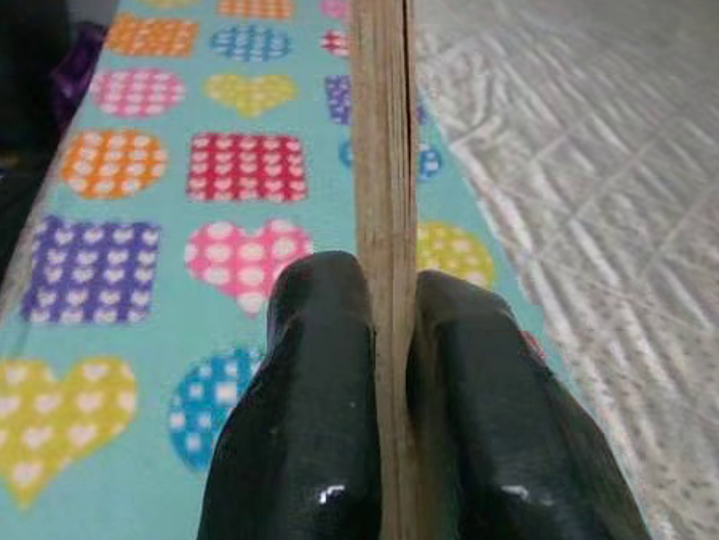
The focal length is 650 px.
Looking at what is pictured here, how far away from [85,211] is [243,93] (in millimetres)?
312

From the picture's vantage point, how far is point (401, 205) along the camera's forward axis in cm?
9.9

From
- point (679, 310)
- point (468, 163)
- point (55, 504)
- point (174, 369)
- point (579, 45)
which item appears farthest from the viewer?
point (579, 45)

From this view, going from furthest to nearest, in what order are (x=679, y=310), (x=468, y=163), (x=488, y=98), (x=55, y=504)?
(x=488, y=98) > (x=468, y=163) > (x=679, y=310) > (x=55, y=504)

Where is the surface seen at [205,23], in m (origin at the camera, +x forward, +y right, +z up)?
(1.037, -0.250, 0.402)

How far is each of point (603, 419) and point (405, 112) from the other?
0.485 m

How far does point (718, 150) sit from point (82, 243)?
82.0 cm

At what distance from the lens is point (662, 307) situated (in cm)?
63.4

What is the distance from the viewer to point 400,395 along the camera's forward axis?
94 mm

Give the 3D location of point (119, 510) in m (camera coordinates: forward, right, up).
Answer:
(0.426, -0.158, -0.158)

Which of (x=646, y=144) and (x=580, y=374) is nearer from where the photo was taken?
(x=580, y=374)

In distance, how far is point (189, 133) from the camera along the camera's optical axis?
79.3 centimetres

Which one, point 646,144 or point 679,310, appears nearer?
point 679,310

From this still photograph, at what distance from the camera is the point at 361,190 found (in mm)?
101

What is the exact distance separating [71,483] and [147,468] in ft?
0.165

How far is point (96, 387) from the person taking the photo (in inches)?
19.64

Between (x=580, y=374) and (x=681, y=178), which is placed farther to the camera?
(x=681, y=178)

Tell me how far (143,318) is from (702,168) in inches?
28.46

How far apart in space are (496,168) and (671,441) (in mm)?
397

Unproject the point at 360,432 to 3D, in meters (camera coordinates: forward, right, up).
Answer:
(0.064, 0.000, -0.016)

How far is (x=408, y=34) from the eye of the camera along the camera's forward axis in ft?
0.324

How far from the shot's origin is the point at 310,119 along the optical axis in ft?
2.787

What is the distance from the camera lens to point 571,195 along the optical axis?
773mm
